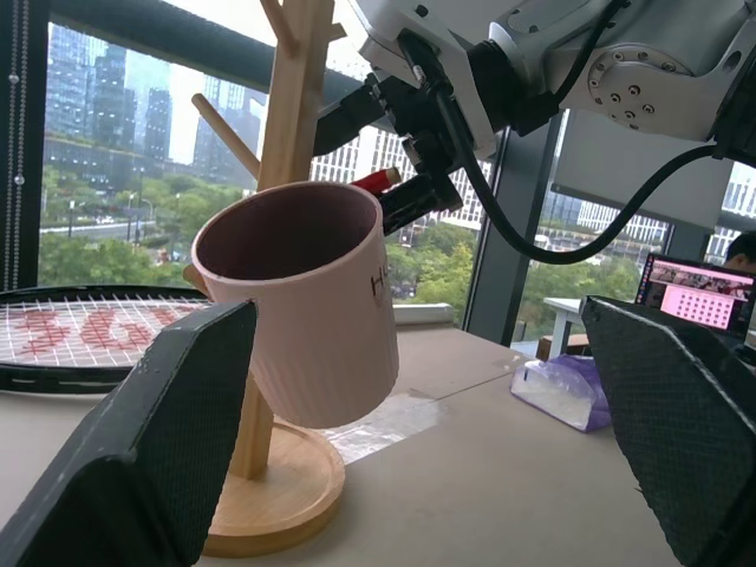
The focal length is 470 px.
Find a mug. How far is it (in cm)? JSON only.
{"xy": [332, 330], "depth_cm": 17.0}
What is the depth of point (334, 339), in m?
0.173
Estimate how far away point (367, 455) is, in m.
0.335
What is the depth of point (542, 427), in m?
0.436
